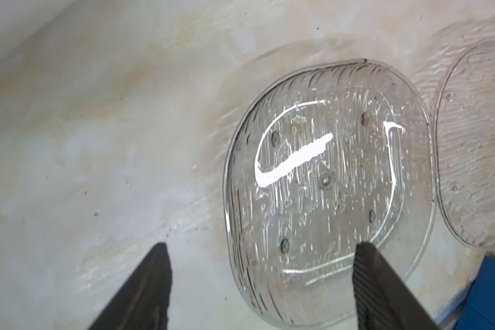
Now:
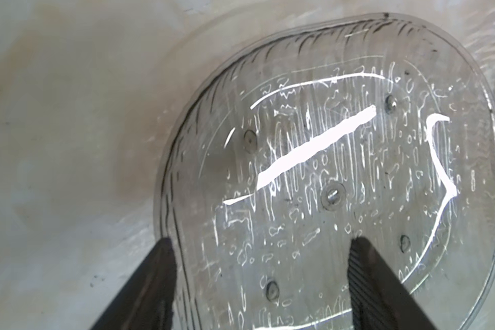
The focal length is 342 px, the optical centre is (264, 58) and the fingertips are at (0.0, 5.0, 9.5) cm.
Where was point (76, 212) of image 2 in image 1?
[162, 183]
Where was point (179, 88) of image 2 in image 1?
[234, 101]
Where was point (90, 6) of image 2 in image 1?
[182, 45]
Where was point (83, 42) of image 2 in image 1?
[176, 68]
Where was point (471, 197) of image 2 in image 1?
[416, 186]
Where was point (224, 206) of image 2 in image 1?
[257, 183]
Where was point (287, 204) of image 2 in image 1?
[296, 185]
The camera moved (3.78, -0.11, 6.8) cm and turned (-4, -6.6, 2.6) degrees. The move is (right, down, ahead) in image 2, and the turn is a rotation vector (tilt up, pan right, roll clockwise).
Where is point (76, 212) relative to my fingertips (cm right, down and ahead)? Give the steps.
Same point in image 1: (162, 183)
Lens distortion: small
Corrected for the turn = (162, 183) rotated by (4, 6.6, -2.6) degrees = (210, 157)
Shift in x = 210 − 76 = 134 px
Pixels from centre = 210 − 264 = -54 px
Depth = (focal length × move right − pixels from centre × move ahead) ÷ shift = (342 × 3.78 − (-54) × 6.8) ÷ 134 = (1292.76 − (-367.2)) ÷ 134 = 1659.96 ÷ 134 = 12.4 cm
Right of the camera ≈ -6.8 cm
Down from the camera ≈ 5.2 cm
Offset = (right, down, depth) − fingertips = (-6.8, 5.2, 12.4) − (0.0, 5.0, 9.5) = (-6.8, 0.2, 2.9) cm
Between the fingers? no
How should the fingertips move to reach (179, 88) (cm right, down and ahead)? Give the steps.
Same point in image 1: (234, 101)
Lens distortion: small
Corrected for the turn = (234, 101) rotated by (4, 6.6, -2.6) degrees = (275, 77)
Shift in x = 275 − 179 = 96 px
Pixels from centre = 275 − 264 = 11 px
Depth = (focal length × move right − pixels from centre × move ahead) ÷ shift = (342 × 3.78 − 11 × 6.8) ÷ 96 = (1292.76 − 74.8) ÷ 96 = 1217.96 ÷ 96 = 12.7 cm
Right of the camera = (x − centre x) × depth ÷ focal length = (179 − 264) × 12.7 ÷ 342 = -3.2 cm
Down from the camera = (y − centre y) × depth ÷ focal length = (88 − 58) × 12.7 ÷ 342 = 1.1 cm
Offset = (right, down, depth) − fingertips = (-3.2, 1.1, 12.7) − (0.0, 5.0, 9.5) = (-3.2, -3.9, 3.2) cm
Between the fingers? no
